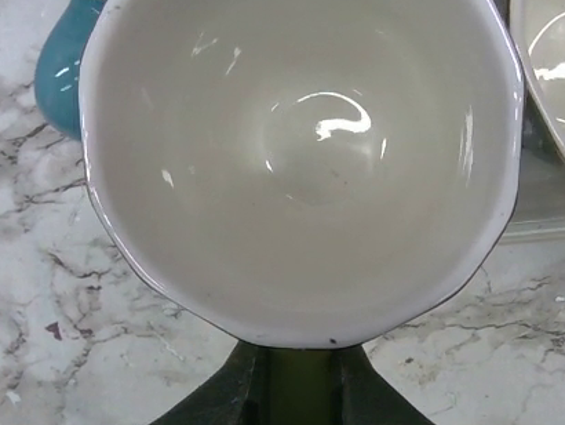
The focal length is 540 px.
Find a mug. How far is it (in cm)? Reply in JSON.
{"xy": [302, 98], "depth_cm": 11.8}
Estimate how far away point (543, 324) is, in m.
0.22
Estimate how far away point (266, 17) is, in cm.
10.6
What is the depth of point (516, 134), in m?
0.10
